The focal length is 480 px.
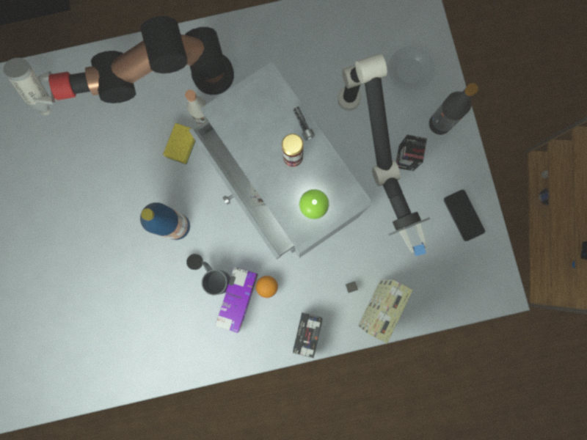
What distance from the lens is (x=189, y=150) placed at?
157.4 cm

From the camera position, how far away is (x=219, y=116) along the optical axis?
1.304 meters

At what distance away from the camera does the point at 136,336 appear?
153.0 cm

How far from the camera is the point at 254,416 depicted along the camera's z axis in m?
2.325

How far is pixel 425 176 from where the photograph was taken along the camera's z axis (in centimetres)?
157.9

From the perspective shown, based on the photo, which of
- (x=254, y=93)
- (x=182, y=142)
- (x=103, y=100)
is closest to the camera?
(x=254, y=93)

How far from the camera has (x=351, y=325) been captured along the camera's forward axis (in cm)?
152.6

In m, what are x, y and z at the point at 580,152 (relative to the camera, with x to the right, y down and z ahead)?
(1.211, -0.286, 2.035)

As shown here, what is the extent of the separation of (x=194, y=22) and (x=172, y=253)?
0.792m

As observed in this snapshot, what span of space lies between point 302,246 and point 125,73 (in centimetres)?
71.4

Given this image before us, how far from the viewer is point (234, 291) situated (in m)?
1.473

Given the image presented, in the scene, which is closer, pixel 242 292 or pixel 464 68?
pixel 242 292

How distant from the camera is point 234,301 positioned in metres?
1.470

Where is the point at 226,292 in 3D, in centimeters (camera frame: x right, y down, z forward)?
(-20.5, 22.1, 147.3)

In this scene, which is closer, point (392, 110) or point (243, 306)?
point (243, 306)

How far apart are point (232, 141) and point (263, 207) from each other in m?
0.204

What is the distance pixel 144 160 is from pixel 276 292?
0.618 metres
